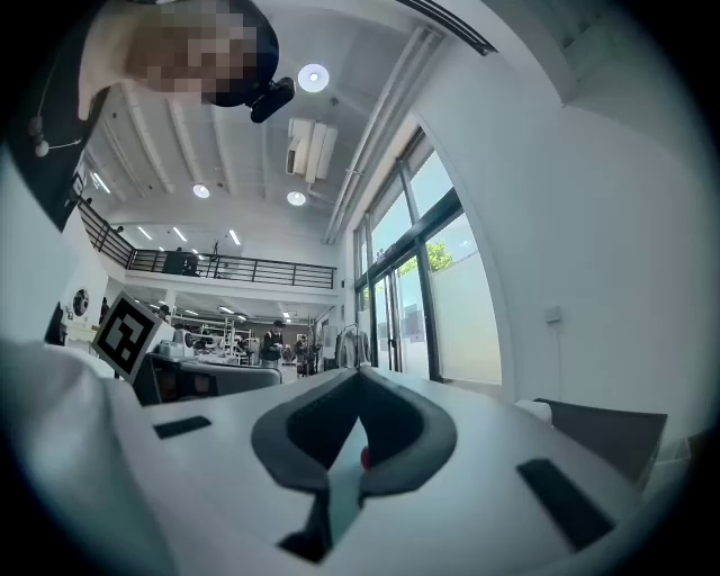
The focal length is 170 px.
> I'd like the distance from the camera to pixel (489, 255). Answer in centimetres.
101.7 cm
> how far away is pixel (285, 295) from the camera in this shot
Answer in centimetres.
455.5 cm
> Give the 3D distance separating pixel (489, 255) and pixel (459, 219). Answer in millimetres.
817 mm
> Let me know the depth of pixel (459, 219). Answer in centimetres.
163.0 cm
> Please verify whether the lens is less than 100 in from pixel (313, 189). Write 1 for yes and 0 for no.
0
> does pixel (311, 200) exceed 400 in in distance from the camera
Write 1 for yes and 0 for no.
0
